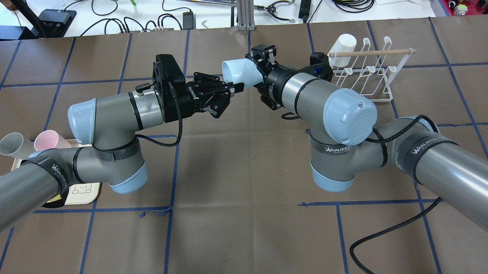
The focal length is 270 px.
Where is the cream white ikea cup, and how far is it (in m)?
(345, 42), 0.817 m
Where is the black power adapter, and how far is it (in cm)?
(304, 7), 119.1 cm
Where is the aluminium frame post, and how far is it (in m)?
(246, 23), 1.036 m
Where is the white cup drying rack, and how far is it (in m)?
(385, 80), 0.926 m
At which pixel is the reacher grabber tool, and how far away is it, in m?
(270, 7), 1.216 m
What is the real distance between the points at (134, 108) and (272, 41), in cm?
71.7
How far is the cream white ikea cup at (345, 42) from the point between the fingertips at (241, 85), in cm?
42.5
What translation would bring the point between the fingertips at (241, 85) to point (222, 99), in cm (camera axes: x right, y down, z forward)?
-3.8, 3.8, -5.4
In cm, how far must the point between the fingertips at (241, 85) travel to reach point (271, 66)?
9.3
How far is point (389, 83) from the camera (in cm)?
92.2
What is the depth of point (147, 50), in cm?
106.1
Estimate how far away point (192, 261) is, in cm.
73.3
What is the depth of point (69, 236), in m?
0.775
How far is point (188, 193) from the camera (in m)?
0.812
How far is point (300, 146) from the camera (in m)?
0.858
